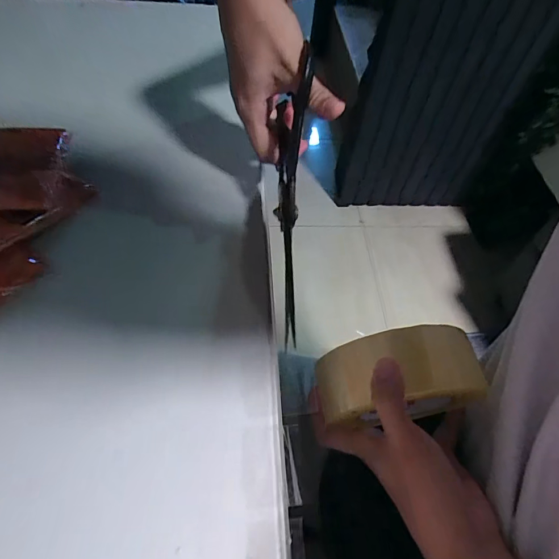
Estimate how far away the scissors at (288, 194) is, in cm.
33.0
